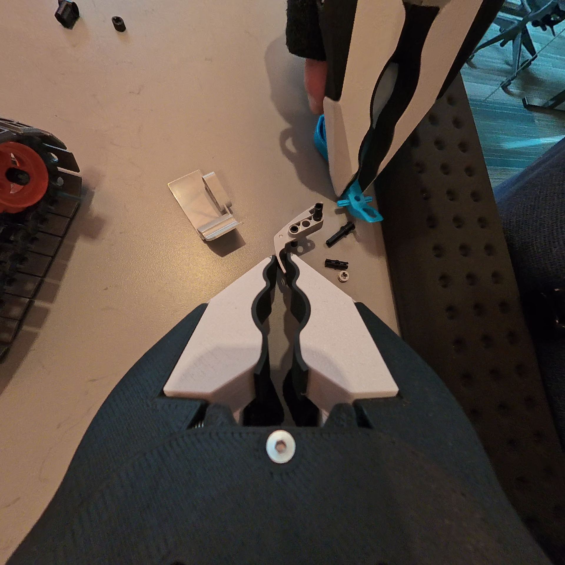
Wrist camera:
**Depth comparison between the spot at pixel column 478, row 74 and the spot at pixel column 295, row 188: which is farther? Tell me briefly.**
That would be the spot at pixel column 478, row 74.

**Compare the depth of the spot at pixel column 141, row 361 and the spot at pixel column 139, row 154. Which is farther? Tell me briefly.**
The farther one is the spot at pixel column 139, row 154.

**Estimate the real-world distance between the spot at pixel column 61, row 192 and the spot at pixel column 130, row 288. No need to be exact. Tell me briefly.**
7 cm or so.

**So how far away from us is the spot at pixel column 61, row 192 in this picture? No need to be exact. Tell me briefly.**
14 cm or so.

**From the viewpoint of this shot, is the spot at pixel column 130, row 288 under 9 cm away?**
No

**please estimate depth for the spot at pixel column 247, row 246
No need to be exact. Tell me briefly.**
About 16 cm.

